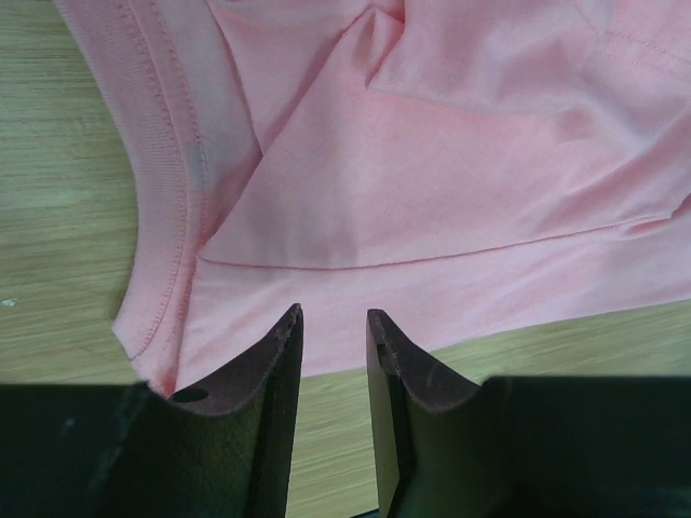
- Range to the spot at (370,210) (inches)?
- 6.3 in
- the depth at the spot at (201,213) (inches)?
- 5.8 in
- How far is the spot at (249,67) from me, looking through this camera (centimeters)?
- 12.4 cm
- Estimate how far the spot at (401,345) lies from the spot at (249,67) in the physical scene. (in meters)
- 0.090 m
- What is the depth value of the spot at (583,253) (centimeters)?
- 21.6 cm
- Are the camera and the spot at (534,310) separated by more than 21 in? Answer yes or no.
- No
